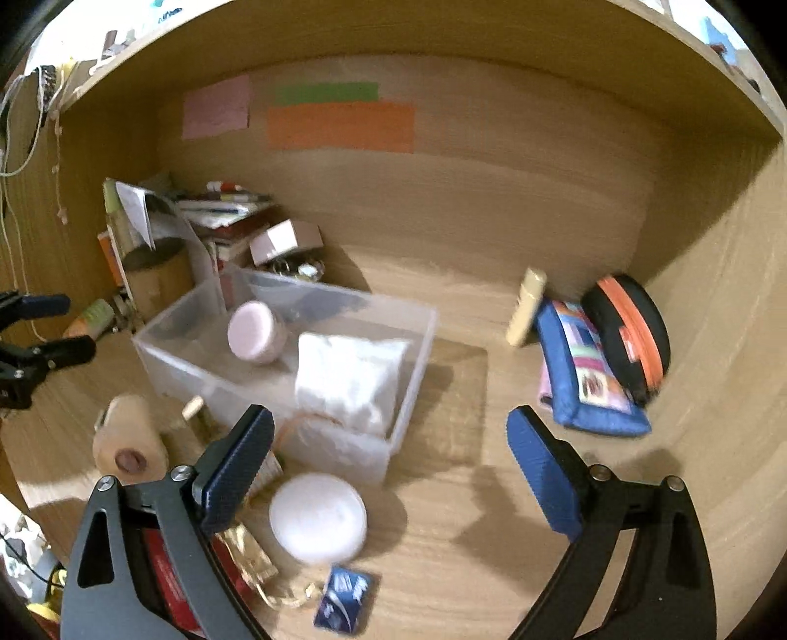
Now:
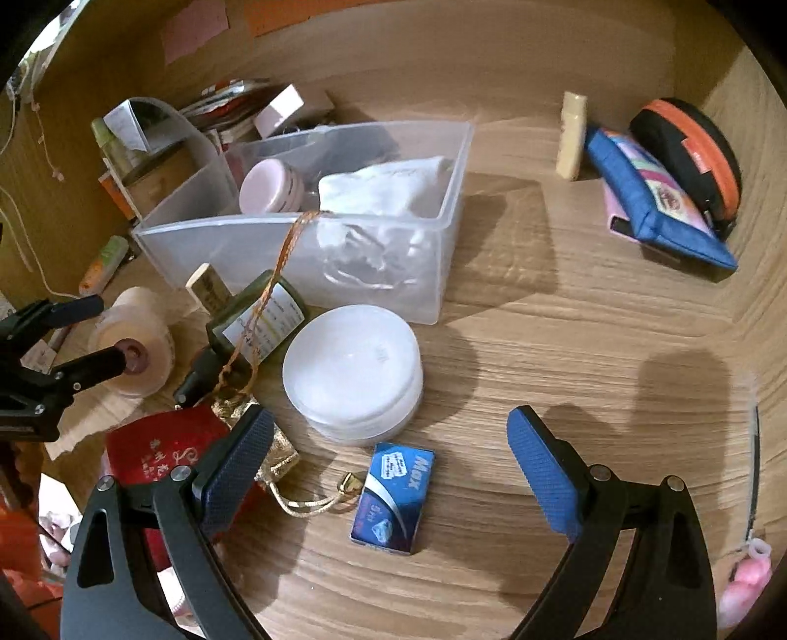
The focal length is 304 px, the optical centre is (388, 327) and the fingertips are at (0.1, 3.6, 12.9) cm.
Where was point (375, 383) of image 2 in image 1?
[335, 533]
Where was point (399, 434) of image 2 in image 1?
[347, 563]
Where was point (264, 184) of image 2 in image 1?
[253, 328]
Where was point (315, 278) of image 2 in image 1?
[290, 438]
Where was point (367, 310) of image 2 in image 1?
[332, 481]
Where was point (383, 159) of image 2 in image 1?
[358, 324]
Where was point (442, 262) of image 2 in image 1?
[392, 450]
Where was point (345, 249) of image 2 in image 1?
[317, 423]
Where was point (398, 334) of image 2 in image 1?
[353, 504]
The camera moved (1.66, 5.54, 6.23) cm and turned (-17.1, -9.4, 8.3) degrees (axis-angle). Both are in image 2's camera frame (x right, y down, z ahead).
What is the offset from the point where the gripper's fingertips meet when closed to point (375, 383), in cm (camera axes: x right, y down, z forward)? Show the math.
Match in image 1: (335, 533)
Lens distortion: too large to triangulate
Estimated depth ≈ 12.4 cm
Right of the camera = (x - centre x) * depth / focal length = (375 - 388) * 12.4 / 304 = -0.5 cm
Down from the camera = (y - centre y) * depth / focal length = (383 - 327) * 12.4 / 304 = 2.3 cm
Offset = (right, down, depth) - fingertips = (-0.5, 2.3, 12.4) - (0.1, 3.6, 12.9) = (-0.6, -1.3, -0.5) cm
Is that point where the fingertips would close? maybe
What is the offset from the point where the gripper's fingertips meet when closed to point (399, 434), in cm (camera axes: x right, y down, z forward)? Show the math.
Match in image 1: (347, 563)
Lens distortion: too large to triangulate
Estimated depth ≈ 13.9 cm
Right of the camera ≈ 0.5 cm
Down from the camera ≈ 5.1 cm
Offset = (right, down, depth) - fingertips = (0.5, 5.1, 13.9) - (0.1, 3.6, 12.9) = (0.4, 1.5, 1.0) cm
Is that point where the fingertips would close? maybe
